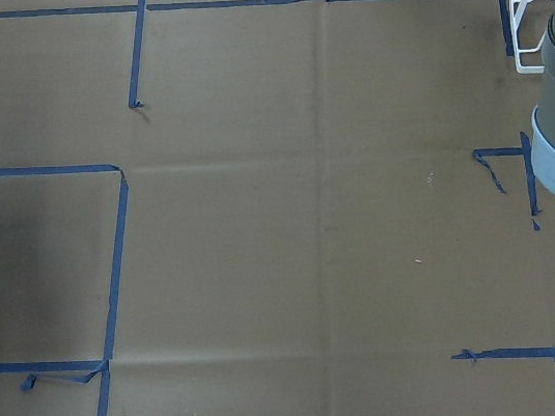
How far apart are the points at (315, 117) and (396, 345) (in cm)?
29.7
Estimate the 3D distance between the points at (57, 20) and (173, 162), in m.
0.28
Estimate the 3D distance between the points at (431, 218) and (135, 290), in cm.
35.1
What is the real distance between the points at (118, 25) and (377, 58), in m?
0.35
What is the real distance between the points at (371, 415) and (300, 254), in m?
0.19
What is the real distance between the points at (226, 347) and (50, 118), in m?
0.38
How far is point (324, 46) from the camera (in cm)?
95.1
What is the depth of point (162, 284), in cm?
83.1
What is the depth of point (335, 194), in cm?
86.3
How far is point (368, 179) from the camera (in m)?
0.87
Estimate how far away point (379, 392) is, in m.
0.77
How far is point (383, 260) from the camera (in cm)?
82.7
